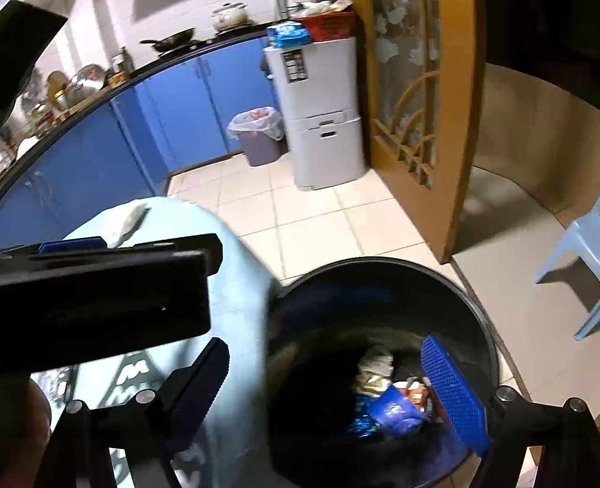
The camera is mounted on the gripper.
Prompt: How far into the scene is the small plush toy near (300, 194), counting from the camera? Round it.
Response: The camera can't see the small plush toy from here.

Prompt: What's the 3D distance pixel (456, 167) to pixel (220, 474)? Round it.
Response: 80 centimetres

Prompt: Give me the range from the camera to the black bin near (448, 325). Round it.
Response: 24 centimetres

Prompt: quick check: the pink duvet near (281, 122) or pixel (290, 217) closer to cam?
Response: I can't see the pink duvet here.

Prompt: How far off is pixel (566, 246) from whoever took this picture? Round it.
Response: 56 centimetres

